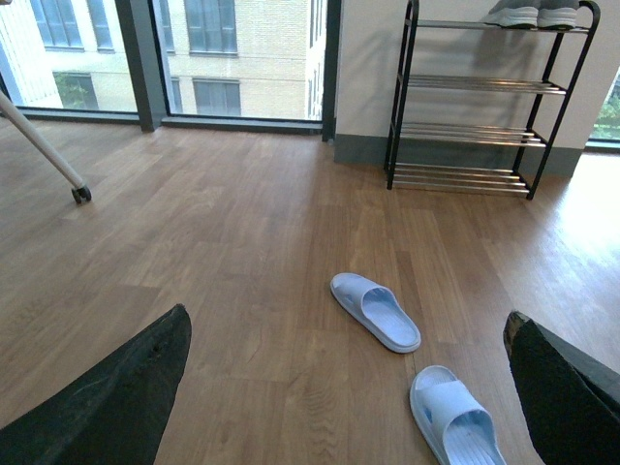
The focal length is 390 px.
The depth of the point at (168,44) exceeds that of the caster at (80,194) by 0.73 metres.
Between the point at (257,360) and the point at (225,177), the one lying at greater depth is the point at (225,177).
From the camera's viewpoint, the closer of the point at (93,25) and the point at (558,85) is the point at (558,85).
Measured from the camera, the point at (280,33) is 1.87 metres away.
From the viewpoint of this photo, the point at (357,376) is 0.69 metres away.
